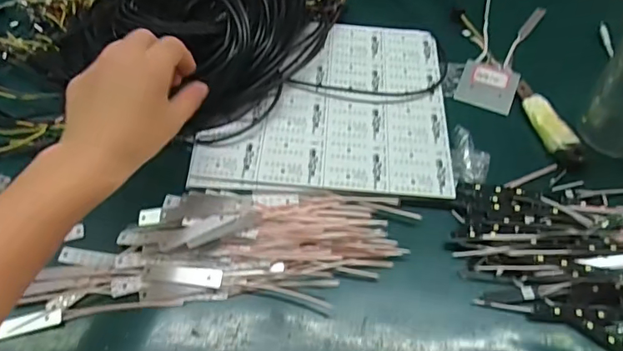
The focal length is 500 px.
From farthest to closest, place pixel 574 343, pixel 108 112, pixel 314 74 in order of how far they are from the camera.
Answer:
pixel 314 74 > pixel 574 343 > pixel 108 112

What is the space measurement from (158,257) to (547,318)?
0.985 ft

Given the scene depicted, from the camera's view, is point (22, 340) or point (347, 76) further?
point (347, 76)

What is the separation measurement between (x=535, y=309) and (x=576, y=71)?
1.028 ft

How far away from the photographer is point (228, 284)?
0.383 metres

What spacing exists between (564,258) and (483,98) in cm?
19.7

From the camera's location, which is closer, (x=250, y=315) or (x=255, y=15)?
(x=250, y=315)

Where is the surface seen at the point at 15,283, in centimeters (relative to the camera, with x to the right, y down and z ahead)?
(-15.9, 5.8, 27.1)

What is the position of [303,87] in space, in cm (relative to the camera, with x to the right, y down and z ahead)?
(-0.7, -8.7, 50.3)

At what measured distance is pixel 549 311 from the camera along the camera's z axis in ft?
1.250

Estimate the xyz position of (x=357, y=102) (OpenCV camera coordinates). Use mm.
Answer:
(45, -72, 497)

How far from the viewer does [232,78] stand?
45.5 cm

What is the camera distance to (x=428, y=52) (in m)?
0.546

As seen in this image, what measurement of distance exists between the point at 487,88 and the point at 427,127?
100 mm

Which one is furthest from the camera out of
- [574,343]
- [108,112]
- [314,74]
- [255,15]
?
[314,74]

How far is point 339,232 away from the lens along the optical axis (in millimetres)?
396

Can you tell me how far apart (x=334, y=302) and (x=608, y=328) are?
205 mm

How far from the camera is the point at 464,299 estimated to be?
1.279 ft

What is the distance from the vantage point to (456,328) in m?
0.376

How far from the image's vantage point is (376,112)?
1.601ft

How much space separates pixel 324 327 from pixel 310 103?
21.6 cm

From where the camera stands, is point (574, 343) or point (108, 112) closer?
point (108, 112)

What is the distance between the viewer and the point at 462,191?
44.7 centimetres
